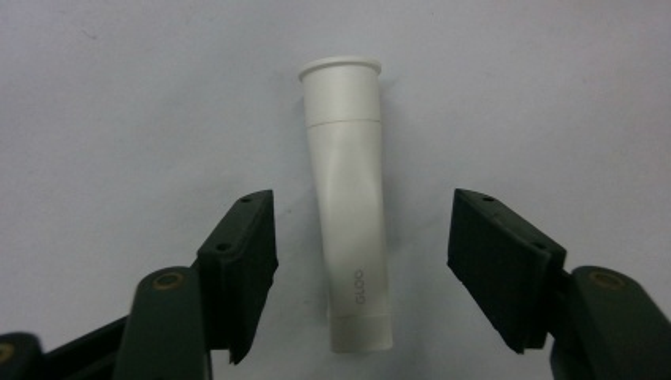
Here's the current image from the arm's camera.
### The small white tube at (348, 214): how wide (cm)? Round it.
About 2 centimetres.

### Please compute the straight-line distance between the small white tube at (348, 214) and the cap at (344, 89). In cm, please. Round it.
About 4 centimetres.

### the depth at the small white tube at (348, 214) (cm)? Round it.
About 11 centimetres.

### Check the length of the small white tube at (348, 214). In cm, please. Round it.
About 9 centimetres.

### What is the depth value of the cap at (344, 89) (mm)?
About 107 millimetres.

